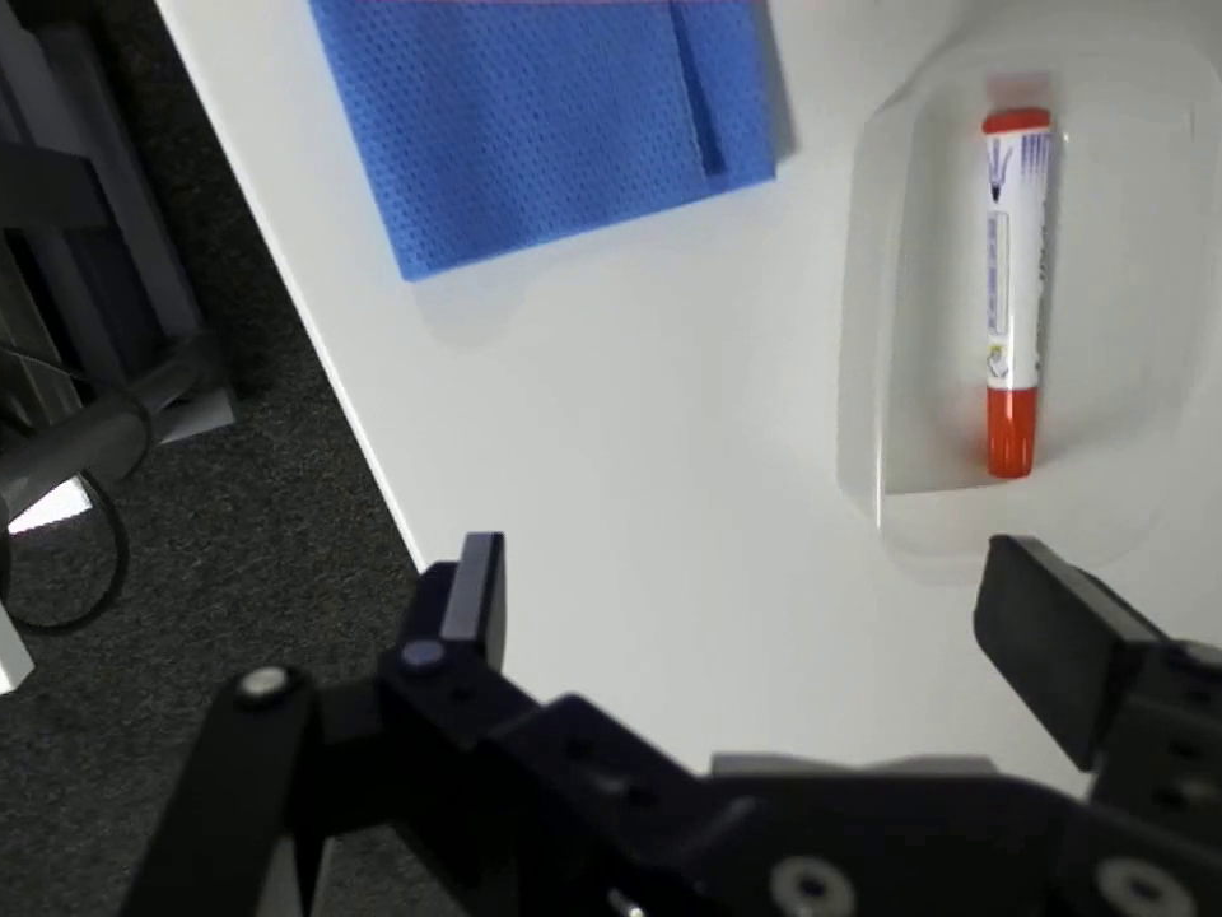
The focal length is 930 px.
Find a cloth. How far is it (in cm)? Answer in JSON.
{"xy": [554, 127], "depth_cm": 29.6}
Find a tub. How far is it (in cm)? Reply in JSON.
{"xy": [1146, 294], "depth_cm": 35.9}
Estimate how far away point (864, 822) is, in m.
0.08
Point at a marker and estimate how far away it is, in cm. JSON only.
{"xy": [1017, 294], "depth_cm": 33.3}
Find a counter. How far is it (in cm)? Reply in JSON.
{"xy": [630, 408], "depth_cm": 33.4}
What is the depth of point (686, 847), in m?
0.08
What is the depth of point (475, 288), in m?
0.31
